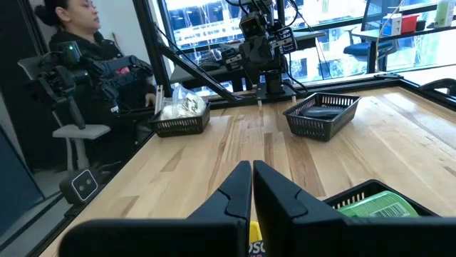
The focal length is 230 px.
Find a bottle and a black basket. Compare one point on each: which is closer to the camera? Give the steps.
Bottle: pixel (440, 20), depth ~ 189.1 cm
Black basket: pixel (315, 128), depth ~ 46.3 cm
Comparison: 46.3 < 189.1
Closer to the camera: black basket
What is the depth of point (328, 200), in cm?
25.2
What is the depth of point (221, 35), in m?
3.392
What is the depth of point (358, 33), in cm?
248.5
